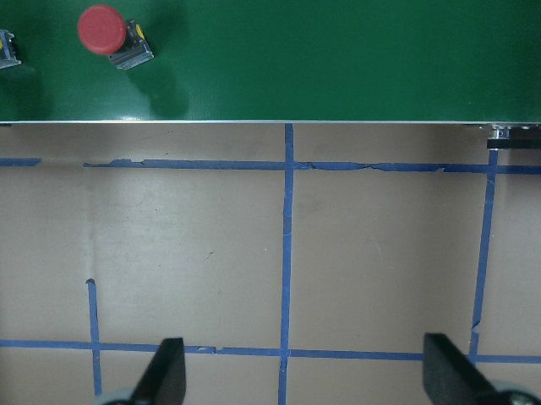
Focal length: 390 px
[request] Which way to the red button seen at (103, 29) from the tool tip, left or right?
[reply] Left
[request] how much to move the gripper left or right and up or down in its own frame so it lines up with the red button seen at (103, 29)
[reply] Left by 15.4 cm and up by 18.3 cm
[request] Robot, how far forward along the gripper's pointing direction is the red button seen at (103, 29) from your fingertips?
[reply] 18.9 cm
